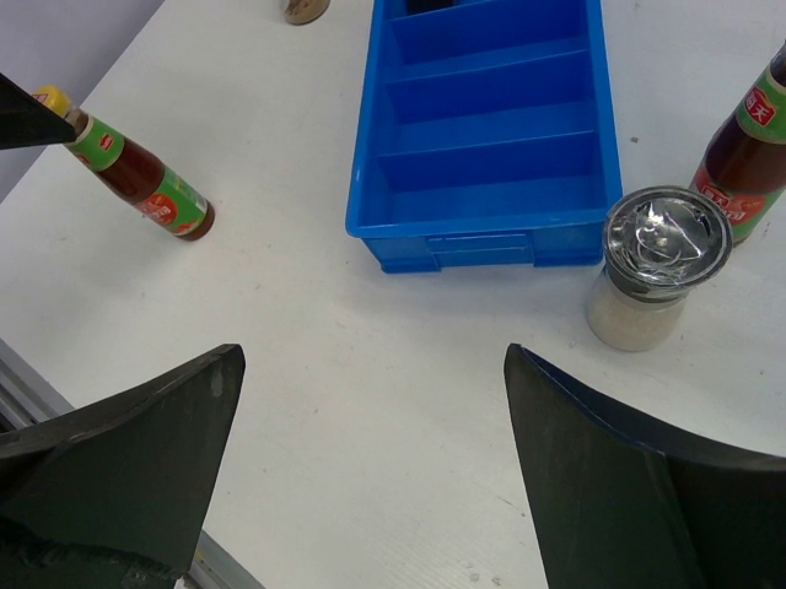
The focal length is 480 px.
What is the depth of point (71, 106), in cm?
38.0
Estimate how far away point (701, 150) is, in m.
0.404
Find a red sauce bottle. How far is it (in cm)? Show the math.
Position in the image: (135, 174)
Opposite edges: (105, 182), (135, 144)
Span in pixels = √((135 - 105)² + (182 - 144)²) = 48 px
Physical span ≈ 4.4 cm
Depth = focal length · physical span / span in pixels = 480 · 4.4 / 48 = 44.0 cm
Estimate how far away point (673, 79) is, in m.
0.435
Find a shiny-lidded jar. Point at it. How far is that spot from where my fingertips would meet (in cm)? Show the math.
Where the fingertips would meet: at (373, 355), depth ≈ 14.9 cm
Shiny-lidded jar: at (667, 238), depth ≈ 25.2 cm
Forward = object depth - fingertip depth = 25.2 - 14.9 = 10.3 cm
Right of the fingertips ≈ 15.1 cm
Down from the fingertips ≈ -5.0 cm
Straight-line distance = √(forward² + right² + down²) = √(10.3² + 15.1² + (-5.0)²) = 18.9 cm
